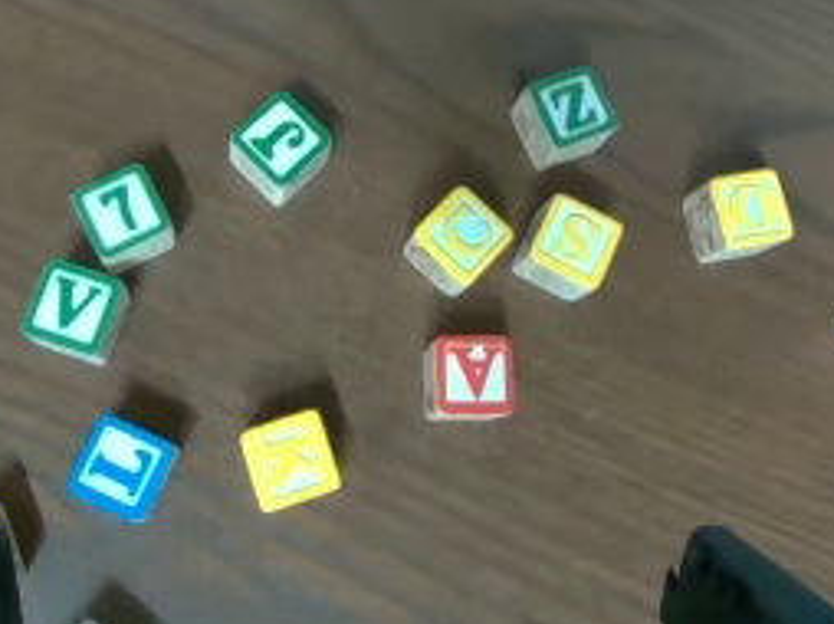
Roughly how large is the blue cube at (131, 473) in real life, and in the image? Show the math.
Actual size ≈ 3.2 cm
Edges: (83, 451), (163, 489)
Size in pixels = √((163 − 83)² + (489 − 451)²) = 89 px
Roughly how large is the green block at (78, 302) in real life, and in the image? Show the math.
Actual size ≈ 3.2 cm
Edges: (60, 353), (91, 270)
Size in pixels = √((91 − 60)² + (353 − 270)²) = 89 px
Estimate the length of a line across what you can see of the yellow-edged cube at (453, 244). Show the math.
Actual size ≈ 3.6 cm
Edges: (425, 273), (490, 208)
Size in pixels = √((490 − 425)² + (273 − 208)²) = 92 px
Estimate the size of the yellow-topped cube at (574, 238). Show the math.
Actual size ≈ 3.6 cm
Edges: (548, 291), (589, 209)
Size in pixels = √((589 − 548)² + (291 − 209)²) = 92 px
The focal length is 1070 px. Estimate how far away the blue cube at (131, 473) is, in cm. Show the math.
Distance = focal length × actual size ÷ size in pixels = 1070 × 3.2 ÷ 89 = 38.5 cm
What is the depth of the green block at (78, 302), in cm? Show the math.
Distance = focal length × actual size ÷ size in pixels = 1070 × 3.2 ÷ 89 = 38.5 cm
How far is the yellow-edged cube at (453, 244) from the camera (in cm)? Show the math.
Distance = focal length × actual size ÷ size in pixels = 1070 × 3.6 ÷ 92 = 41.9 cm
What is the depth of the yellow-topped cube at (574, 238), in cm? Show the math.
Distance = focal length × actual size ÷ size in pixels = 1070 × 3.6 ÷ 92 = 41.9 cm
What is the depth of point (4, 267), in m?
0.43
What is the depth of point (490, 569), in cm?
41.4
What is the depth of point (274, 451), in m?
0.39
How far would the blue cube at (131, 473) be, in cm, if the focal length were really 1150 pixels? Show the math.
Distance = focal length × actual size ÷ size in pixels = 1150 × 3.2 ÷ 89 = 41.3 cm
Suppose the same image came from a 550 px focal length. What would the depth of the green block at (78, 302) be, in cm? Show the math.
Distance = focal length × actual size ÷ size in pixels = 550 × 3.2 ÷ 89 = 19.8 cm
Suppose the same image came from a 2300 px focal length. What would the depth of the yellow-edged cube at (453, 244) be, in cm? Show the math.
Distance = focal length × actual size ÷ size in pixels = 2300 × 3.6 ÷ 92 = 90.0 cm
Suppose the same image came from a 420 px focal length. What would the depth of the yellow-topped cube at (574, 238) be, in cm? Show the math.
Distance = focal length × actual size ÷ size in pixels = 420 × 3.6 ÷ 92 = 16.4 cm
